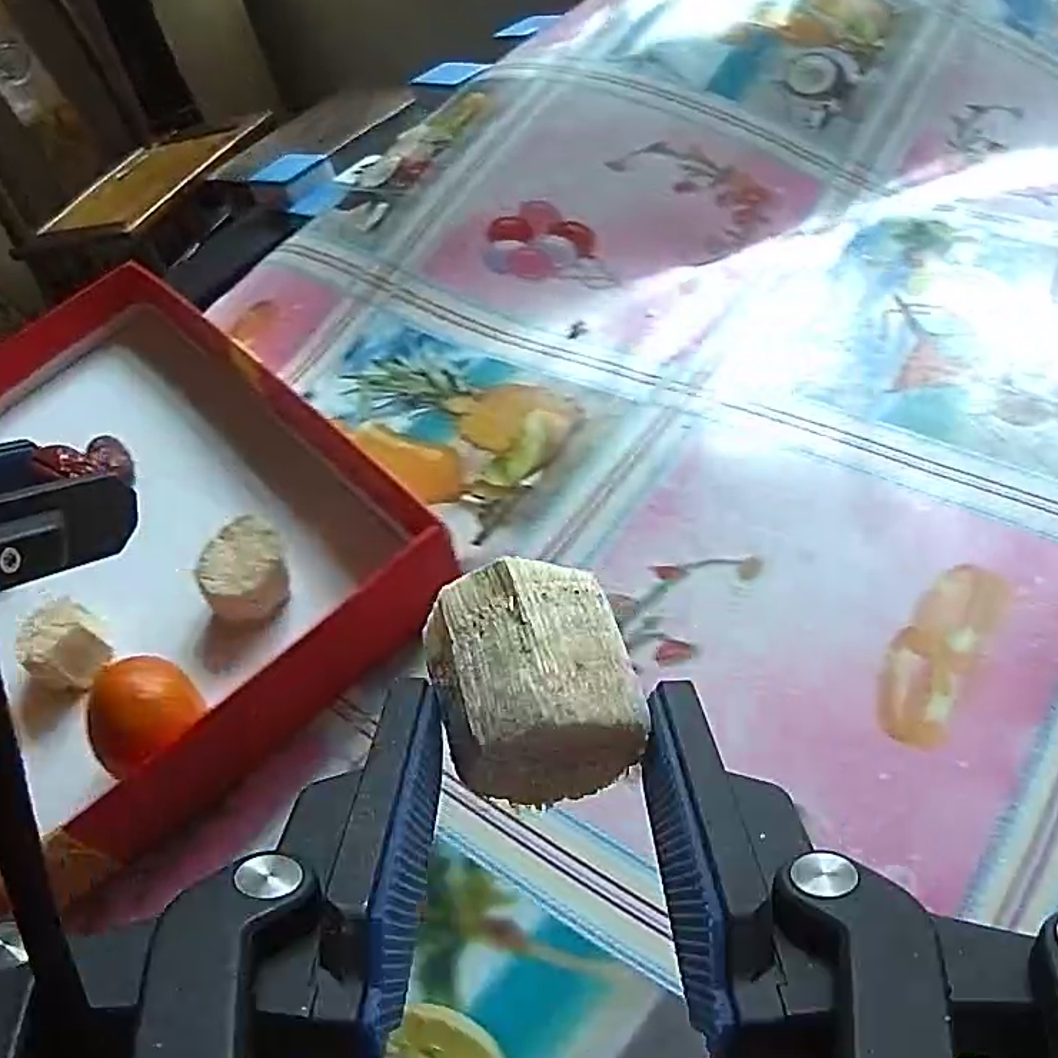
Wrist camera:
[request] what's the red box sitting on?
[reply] it's on a table covered with a colourful printed tablecloth.
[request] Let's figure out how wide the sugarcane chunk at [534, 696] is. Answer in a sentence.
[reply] A grasp on the sugarcane chunk at [534, 696] requires a jaw opening of about 2.6 centimeters.
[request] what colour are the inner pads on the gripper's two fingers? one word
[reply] blue
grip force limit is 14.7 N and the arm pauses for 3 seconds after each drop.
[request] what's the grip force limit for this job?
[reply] the grip force limit is 14.7 N.
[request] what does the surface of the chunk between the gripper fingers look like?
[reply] rough, with fibrous lengthwise grain
